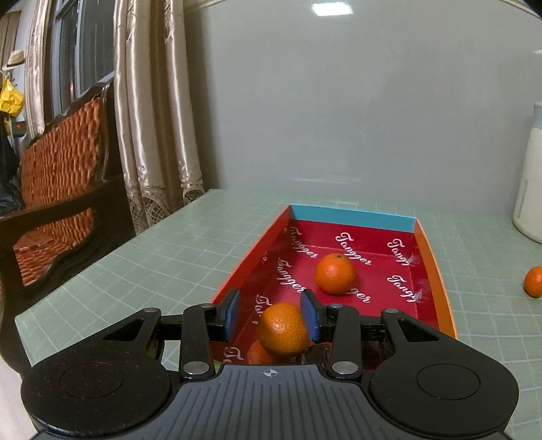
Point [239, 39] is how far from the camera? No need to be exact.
roughly 47 cm
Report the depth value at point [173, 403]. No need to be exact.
roughly 5 cm
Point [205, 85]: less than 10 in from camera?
no
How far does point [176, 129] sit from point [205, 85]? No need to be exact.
roughly 15 cm
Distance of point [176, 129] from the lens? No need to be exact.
roughly 56 cm
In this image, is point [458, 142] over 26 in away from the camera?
no
